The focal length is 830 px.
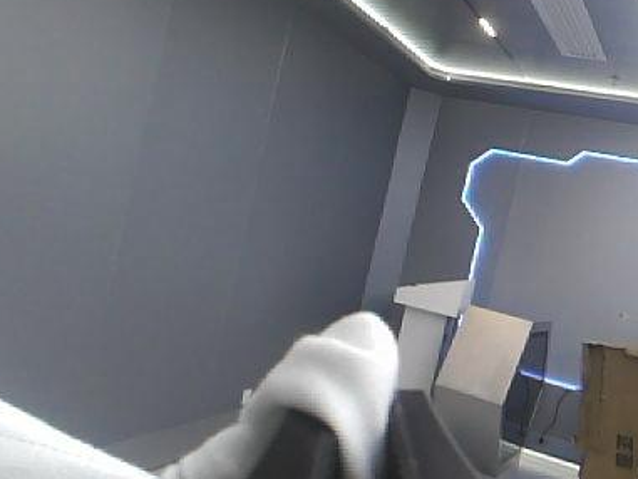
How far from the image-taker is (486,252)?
246.80 inches

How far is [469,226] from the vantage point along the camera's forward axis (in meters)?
6.482

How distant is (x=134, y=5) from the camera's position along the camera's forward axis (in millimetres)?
3313

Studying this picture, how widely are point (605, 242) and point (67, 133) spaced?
4.007 metres

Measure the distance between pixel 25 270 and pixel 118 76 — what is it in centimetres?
84.5

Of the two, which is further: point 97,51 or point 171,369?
point 171,369

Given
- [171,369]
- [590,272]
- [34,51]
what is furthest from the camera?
[590,272]

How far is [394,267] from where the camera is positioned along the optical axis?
6.669 m

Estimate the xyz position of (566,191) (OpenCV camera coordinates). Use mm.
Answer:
(1849, -356, 6117)

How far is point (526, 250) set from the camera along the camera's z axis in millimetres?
6095

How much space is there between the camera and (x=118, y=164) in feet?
11.371

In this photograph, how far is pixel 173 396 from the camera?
432.1 cm

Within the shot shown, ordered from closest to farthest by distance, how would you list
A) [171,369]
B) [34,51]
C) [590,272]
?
[34,51] → [171,369] → [590,272]

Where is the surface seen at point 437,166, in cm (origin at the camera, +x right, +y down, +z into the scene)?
(97.9, -60.0, 676.1)

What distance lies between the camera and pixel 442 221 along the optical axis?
6615mm

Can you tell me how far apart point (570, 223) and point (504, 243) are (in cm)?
50.3

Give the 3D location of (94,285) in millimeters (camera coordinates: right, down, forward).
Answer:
(-941, 193, 3519)

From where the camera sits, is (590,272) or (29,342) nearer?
(29,342)

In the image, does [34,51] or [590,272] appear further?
[590,272]

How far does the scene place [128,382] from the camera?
3.919 metres

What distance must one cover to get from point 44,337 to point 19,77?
1.036 meters

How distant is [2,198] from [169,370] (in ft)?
5.161

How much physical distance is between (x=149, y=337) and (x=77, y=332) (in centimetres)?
55.3
